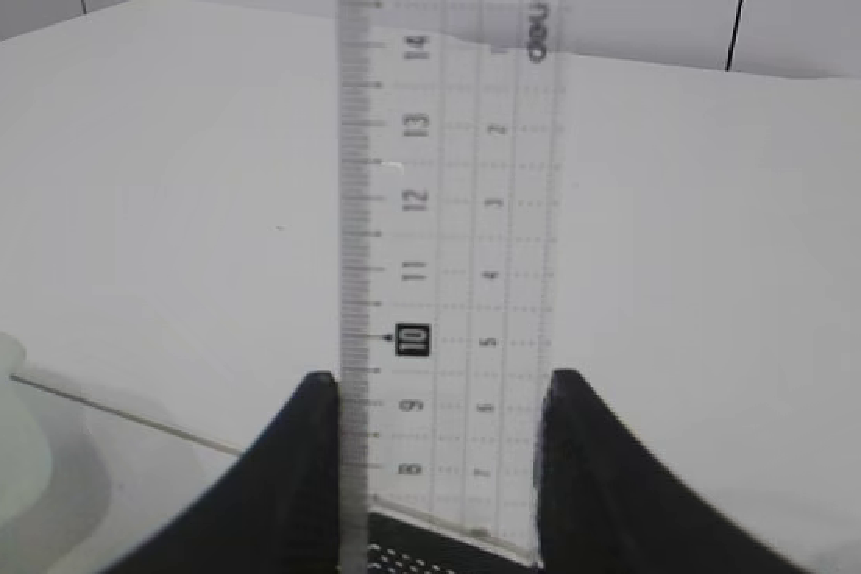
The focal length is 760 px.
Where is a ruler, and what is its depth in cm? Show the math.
Position in the image: (449, 200)
Edges: (341, 236), (555, 241)
Span in pixels = sqrt((555 - 341)^2 + (241 - 236)^2) = 214 px
Actual span: about 3.1 cm
Depth = focal length * actual span / span in pixels = 760 * 3.1 / 214 = 11.0 cm
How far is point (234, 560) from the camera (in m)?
0.071
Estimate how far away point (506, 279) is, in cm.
11.3
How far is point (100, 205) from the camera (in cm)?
49.2
